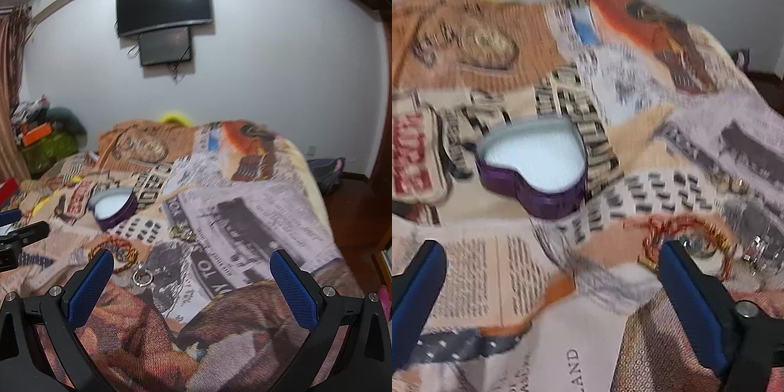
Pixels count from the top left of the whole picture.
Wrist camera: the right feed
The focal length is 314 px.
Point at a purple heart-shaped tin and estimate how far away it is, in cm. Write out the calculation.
Pixel: (534, 168)
Edges: (480, 181), (587, 159)
Size in pixels = √((587 − 480)² + (181 − 159)²) = 109 px
Actual size ≈ 9.6 cm
Depth = focal length × actual size / size in pixels = 314 × 9.6 / 109 = 27.7 cm
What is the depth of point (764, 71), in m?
1.803
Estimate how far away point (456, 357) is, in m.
0.157
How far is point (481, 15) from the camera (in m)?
0.631
